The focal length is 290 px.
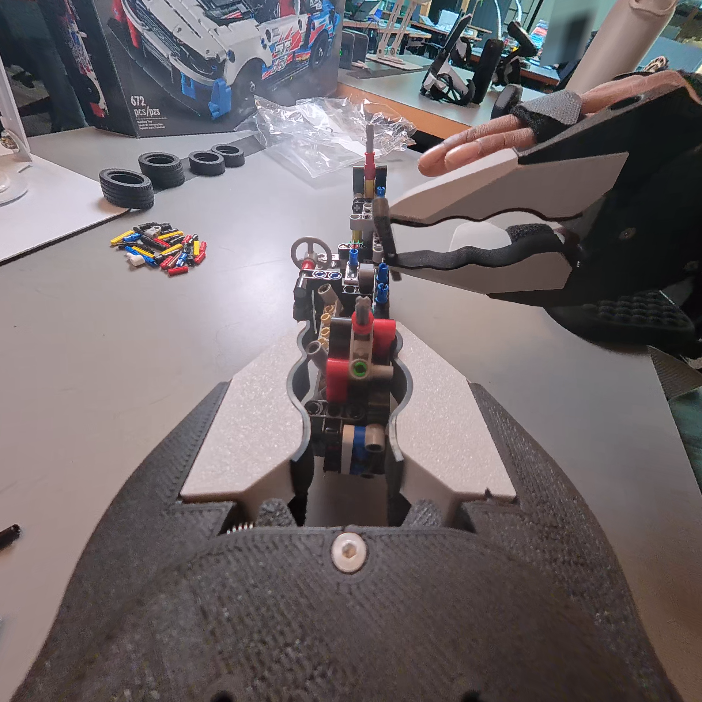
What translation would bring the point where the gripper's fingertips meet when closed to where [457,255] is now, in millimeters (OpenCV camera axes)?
(60, -40, 14)

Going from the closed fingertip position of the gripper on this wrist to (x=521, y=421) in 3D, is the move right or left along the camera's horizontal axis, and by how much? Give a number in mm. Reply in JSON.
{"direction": "right", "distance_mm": 131}

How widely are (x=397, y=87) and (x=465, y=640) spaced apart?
3.038 feet

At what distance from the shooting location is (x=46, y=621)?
0.119 meters

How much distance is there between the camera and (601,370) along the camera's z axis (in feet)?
0.918

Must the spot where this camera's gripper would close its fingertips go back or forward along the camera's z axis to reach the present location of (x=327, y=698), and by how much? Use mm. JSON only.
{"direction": "back", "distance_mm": 116}

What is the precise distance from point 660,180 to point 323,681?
0.621ft

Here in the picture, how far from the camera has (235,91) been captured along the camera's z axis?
46.3 centimetres

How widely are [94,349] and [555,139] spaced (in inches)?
11.04

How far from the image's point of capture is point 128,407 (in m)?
0.179

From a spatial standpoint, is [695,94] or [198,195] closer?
[695,94]

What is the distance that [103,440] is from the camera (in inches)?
6.51

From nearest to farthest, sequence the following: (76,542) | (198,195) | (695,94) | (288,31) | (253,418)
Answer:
(253,418)
(695,94)
(76,542)
(198,195)
(288,31)

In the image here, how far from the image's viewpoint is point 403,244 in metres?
0.366

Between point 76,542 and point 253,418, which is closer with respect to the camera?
point 253,418

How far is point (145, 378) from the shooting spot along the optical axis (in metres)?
0.193

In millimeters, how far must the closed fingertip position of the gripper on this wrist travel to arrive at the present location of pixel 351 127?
536

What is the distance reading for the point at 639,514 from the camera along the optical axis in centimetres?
19.4

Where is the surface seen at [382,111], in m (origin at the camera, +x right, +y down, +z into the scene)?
(0.058, -0.443, 0.545)

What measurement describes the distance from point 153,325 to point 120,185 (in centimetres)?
17.2

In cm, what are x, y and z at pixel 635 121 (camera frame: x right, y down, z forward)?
(10.4, -8.4, 10.8)

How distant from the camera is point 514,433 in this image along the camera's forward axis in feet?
0.253

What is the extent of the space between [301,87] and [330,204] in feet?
1.040

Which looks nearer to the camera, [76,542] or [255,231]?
[76,542]

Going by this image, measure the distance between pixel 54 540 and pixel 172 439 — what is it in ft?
0.417

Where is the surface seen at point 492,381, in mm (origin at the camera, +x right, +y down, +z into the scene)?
(118, 26, 246)

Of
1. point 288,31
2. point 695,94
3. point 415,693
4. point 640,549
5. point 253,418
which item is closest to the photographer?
point 415,693
